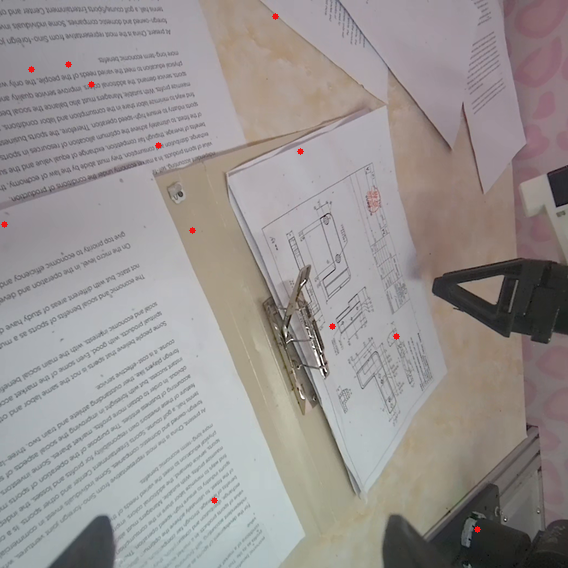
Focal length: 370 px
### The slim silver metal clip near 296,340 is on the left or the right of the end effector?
right

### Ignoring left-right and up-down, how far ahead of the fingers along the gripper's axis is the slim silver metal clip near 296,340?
0.206m

